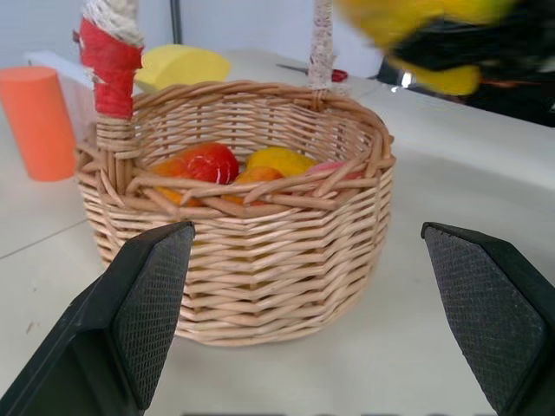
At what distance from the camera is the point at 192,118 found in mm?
297

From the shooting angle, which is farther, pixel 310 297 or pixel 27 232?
pixel 27 232

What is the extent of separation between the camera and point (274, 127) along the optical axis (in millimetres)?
313

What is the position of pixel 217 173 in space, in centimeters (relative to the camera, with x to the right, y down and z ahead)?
(-5.0, -2.9, 28.0)

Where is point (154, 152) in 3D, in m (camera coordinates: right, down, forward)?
(-0.102, -0.047, 0.282)

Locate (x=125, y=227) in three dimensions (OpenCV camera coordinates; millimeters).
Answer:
(-71, 9, 159)

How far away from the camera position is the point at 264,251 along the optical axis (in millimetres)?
162

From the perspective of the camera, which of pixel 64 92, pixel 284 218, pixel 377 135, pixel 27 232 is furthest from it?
pixel 64 92

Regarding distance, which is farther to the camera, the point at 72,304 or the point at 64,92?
the point at 64,92

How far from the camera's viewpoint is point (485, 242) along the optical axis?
0.250ft

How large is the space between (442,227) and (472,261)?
0.017 metres

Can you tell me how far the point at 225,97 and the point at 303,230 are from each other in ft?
0.604

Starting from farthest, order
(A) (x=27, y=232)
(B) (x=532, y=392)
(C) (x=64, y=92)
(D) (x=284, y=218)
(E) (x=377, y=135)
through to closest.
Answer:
1. (C) (x=64, y=92)
2. (A) (x=27, y=232)
3. (E) (x=377, y=135)
4. (D) (x=284, y=218)
5. (B) (x=532, y=392)

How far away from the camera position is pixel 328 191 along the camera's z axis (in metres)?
0.158

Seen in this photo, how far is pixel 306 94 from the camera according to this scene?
0.932 ft

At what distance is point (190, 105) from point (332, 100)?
0.120 m

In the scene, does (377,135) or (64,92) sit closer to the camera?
(377,135)

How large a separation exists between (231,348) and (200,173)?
0.439 ft

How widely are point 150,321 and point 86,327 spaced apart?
0.016m

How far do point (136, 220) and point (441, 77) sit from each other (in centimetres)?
17.1

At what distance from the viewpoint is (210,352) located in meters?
0.198

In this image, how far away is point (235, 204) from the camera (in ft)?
0.489

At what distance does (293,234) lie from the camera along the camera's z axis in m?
0.162
